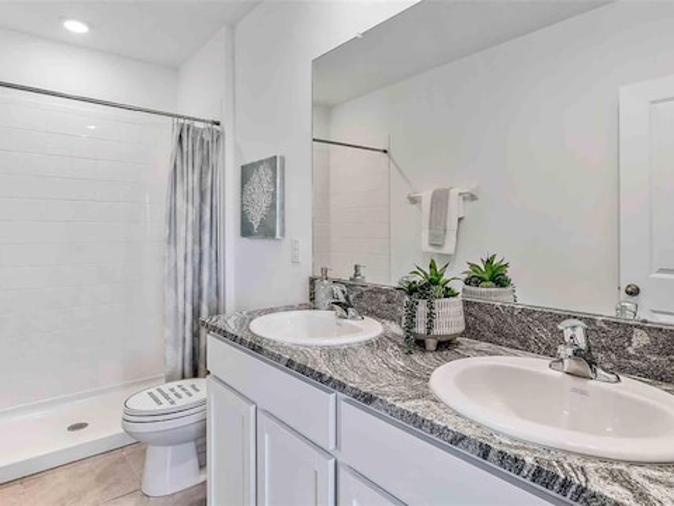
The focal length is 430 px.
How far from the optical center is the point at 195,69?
2.95 m

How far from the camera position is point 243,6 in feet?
7.58

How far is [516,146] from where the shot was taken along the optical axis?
3.94ft

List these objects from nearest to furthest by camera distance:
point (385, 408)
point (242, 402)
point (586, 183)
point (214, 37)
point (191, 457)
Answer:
1. point (385, 408)
2. point (586, 183)
3. point (242, 402)
4. point (191, 457)
5. point (214, 37)

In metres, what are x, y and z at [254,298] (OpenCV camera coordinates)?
(-0.45, 0.25, 2.37)

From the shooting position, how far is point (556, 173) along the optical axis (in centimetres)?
111

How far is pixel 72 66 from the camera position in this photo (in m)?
2.83

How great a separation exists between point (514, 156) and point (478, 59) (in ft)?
1.10

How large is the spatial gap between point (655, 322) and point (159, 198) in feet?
9.85

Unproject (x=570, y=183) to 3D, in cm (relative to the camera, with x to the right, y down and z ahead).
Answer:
(61, -18, 108)

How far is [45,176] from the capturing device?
2.76m

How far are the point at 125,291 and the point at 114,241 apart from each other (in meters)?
0.36

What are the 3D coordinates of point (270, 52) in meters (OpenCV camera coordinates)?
(-0.34, -1.02, 2.20)

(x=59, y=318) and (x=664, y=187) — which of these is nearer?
(x=664, y=187)

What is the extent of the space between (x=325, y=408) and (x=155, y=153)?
2671 millimetres

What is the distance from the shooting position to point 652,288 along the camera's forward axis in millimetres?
950

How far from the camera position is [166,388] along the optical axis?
7.00ft

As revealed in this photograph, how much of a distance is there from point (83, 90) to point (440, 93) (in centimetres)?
253

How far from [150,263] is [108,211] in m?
0.44

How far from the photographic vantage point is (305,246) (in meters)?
1.99

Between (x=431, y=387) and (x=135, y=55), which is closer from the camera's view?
(x=431, y=387)

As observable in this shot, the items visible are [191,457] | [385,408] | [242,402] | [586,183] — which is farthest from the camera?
[191,457]

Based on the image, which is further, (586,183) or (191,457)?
(191,457)
